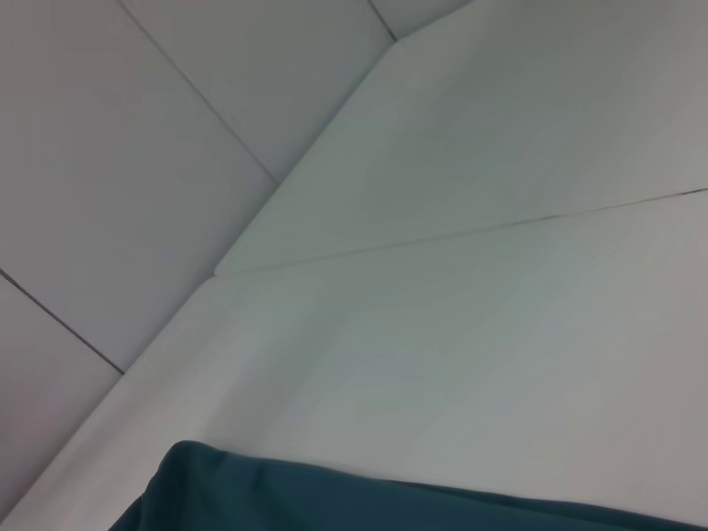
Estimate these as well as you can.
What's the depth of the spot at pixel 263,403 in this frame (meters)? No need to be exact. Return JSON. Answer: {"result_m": 0.61}
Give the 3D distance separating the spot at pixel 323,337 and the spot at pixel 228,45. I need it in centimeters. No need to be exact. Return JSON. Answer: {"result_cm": 62}
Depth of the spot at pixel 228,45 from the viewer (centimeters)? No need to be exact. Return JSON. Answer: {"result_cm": 105}
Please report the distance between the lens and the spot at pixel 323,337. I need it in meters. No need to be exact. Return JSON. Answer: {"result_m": 0.62}
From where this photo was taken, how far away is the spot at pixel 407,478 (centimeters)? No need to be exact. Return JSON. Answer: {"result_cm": 42}
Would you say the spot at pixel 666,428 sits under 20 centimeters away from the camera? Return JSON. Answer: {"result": false}
